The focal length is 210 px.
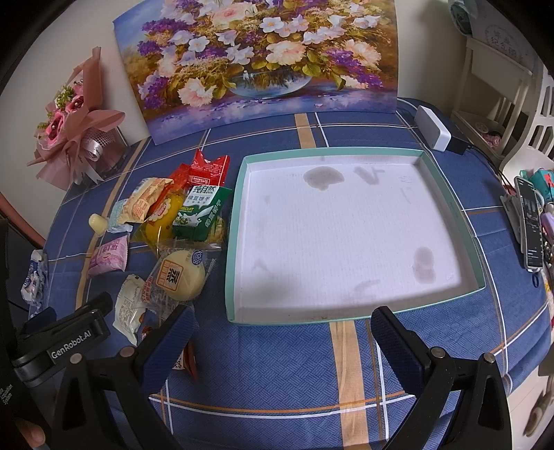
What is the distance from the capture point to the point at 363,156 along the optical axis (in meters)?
0.29

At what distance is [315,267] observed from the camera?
23.2 centimetres

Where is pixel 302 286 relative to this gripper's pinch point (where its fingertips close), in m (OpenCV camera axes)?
(0.023, 0.009, 0.094)

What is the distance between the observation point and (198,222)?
0.23m

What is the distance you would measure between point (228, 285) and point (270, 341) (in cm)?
7.2

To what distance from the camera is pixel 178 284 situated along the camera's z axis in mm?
203

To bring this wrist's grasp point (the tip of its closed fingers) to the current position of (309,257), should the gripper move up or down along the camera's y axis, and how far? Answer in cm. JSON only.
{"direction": "up", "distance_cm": 2.2}

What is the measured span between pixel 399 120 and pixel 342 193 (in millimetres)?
287

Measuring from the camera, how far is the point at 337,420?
5.92 inches

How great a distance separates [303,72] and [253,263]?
38.4 centimetres

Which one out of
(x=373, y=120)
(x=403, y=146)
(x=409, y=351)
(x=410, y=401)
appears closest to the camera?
(x=409, y=351)

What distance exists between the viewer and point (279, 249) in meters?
0.25

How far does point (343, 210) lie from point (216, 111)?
0.36 m

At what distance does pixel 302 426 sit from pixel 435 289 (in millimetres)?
207

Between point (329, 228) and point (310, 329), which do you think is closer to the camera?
point (310, 329)

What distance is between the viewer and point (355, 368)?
175 millimetres

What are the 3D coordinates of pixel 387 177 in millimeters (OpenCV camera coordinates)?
(161, -100, 280)

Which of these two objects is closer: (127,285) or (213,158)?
(127,285)

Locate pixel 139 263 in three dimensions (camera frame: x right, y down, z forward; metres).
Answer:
(-0.214, 0.030, 0.269)

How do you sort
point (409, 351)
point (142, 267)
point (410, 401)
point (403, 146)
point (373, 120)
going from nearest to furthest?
1. point (409, 351)
2. point (410, 401)
3. point (142, 267)
4. point (403, 146)
5. point (373, 120)

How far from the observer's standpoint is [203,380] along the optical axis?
186mm

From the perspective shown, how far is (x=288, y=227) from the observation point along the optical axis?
0.855 ft

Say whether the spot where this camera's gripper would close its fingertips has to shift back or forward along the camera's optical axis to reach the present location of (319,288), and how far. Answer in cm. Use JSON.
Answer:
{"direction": "forward", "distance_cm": 9.1}

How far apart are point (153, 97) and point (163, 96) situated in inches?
1.04

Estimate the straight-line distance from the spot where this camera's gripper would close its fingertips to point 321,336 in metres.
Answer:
0.10

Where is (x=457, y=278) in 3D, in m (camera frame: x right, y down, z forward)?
(0.221, 0.043, 0.194)

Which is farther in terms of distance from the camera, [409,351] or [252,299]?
[252,299]
